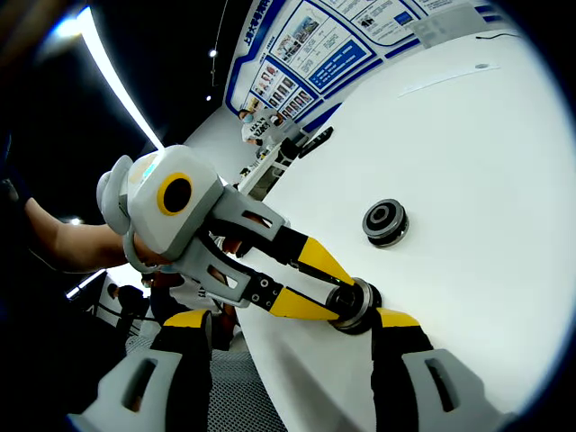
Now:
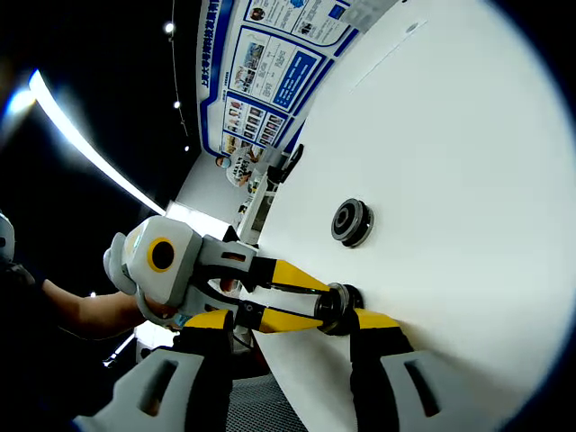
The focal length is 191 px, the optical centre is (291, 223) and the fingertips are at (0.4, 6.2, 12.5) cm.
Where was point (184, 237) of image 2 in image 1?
[207, 180]
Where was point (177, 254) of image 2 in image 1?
[193, 198]
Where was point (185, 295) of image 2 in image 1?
[186, 249]
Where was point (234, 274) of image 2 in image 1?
[252, 240]
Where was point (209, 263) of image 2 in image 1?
[225, 218]
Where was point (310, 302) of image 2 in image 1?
[324, 292]
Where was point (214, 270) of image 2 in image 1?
[229, 228]
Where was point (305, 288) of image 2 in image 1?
[331, 276]
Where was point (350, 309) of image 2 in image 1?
[373, 308]
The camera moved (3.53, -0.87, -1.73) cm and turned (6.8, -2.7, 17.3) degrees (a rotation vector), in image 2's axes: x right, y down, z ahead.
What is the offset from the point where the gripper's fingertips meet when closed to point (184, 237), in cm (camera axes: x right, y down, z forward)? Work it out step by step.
In image 1: (207, 180)
Lens distortion: too large to triangulate
Depth: about 14.3 cm
Right of the camera: about -9.0 cm
Down from the camera: about 1.1 cm
Offset = (right, down, depth) - fingertips = (-9.0, 1.1, 14.3) - (0.4, 6.2, 12.5) = (-9.4, -5.1, 1.8) cm
Would the fingertips close on that exact spot? no
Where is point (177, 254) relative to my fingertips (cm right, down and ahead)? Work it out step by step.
In image 1: (193, 198)
Lens distortion: too large to triangulate
Depth: about 13.5 cm
Right of the camera: about -9.3 cm
Down from the camera: about 2.5 cm
Offset = (right, down, depth) - fingertips = (-9.3, 2.5, 13.5) - (0.4, 6.2, 12.5) = (-9.7, -3.7, 1.0) cm
Would the fingertips close on that exact spot? no
